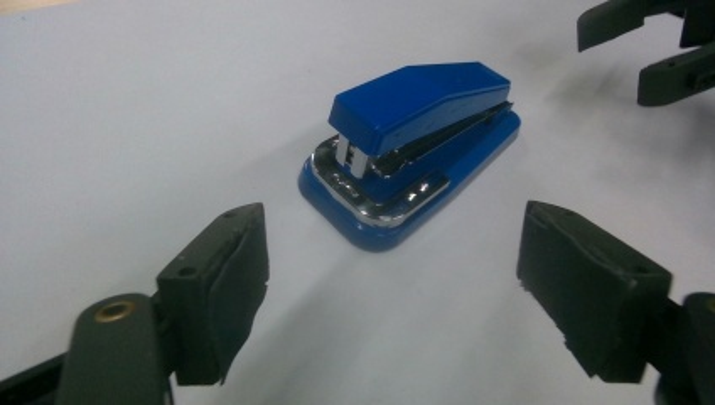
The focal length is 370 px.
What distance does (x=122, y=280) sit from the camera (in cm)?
13.2

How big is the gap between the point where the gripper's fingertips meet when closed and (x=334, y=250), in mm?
46

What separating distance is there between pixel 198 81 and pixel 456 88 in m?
0.145

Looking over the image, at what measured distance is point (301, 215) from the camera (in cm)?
16.2

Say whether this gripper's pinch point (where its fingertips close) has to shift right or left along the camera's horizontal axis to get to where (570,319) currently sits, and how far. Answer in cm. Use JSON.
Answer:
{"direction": "right", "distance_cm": 3.6}

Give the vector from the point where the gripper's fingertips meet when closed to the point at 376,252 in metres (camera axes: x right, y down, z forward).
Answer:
(-0.001, 0.014, 0.043)

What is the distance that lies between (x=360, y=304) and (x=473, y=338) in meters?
0.045

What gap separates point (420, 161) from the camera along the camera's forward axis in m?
0.166

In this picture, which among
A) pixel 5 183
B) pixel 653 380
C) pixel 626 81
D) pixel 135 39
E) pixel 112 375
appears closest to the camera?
pixel 112 375

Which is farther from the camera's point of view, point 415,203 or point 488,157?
point 488,157

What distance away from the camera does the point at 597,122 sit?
24.7 cm

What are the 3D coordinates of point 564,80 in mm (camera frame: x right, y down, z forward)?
(156, -93, 275)

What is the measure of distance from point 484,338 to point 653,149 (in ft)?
0.639

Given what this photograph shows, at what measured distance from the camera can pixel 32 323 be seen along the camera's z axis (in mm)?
119

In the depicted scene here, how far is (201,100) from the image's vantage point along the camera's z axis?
0.199 m

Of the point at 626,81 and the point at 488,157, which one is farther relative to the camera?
the point at 626,81

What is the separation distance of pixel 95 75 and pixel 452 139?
195mm

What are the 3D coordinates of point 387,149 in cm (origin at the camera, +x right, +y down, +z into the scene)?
(1.1, -1.9, 13.3)

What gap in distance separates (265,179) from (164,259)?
0.180 feet

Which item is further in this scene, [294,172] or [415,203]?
[294,172]

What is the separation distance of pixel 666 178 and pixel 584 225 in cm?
19.5

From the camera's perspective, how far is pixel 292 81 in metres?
0.221

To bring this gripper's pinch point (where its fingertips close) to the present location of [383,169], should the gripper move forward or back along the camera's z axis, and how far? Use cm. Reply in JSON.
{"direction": "forward", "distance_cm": 3.5}

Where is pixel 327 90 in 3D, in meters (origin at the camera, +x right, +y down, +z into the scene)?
(-0.018, -0.068, 0.221)

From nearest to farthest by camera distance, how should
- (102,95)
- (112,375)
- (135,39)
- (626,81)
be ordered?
(112,375) → (102,95) → (135,39) → (626,81)

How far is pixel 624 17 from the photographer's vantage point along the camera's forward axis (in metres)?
0.236

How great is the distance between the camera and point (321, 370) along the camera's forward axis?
0.125m
